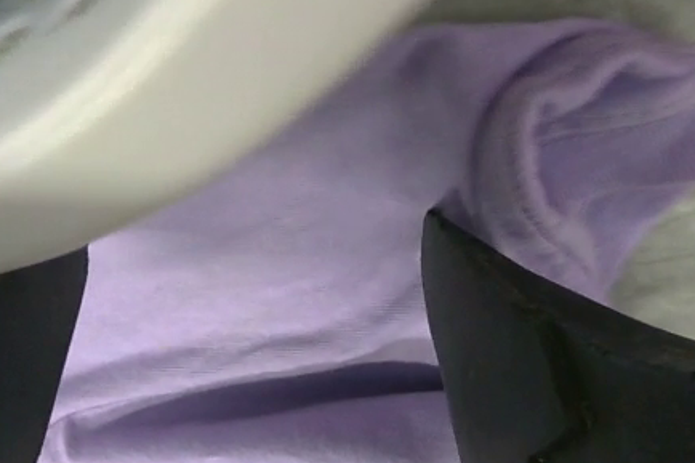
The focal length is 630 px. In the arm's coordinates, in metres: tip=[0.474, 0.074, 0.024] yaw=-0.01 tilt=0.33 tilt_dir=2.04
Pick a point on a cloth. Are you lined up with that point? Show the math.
Cloth: at (252, 393)
Where the gripper would land: (253, 221)
Error right in the image ≈ -0.001 m
Error up in the image ≈ -0.062 m
Image right, in the arm's axes = (cos(yaw), sin(yaw)) = (cos(-0.01), sin(-0.01)) = (1.000, -0.010)
Image up, in the arm's axes = (-sin(yaw), cos(yaw)) = (0.010, 1.000)
Move = error right × image right + error up × image up = -0.001 × (1.000, -0.010) + (-0.062) × (0.010, 1.000) = (-0.002, -0.062) m
New position = tip + move = (0.474, 0.074) + (-0.002, -0.062) = (0.472, 0.012) m
Length of the move = √((-0.002)² + (-0.062)²) = 0.062 m
Lined up (within 0.02 m)? 0.062 ≥ 0.02, so no
